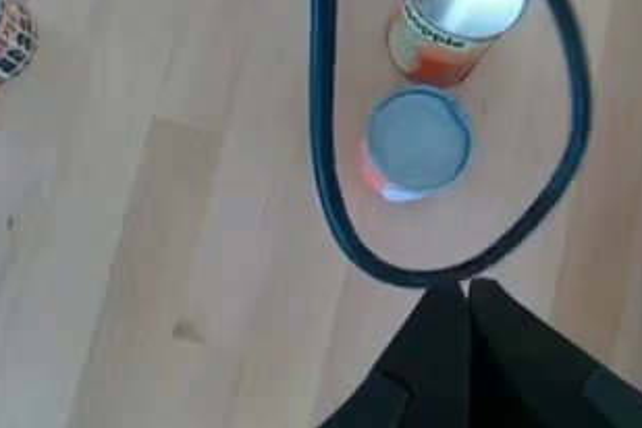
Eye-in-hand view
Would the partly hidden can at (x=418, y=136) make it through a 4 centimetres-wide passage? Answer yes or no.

no

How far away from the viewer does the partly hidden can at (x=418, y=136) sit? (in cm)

39.6 centimetres

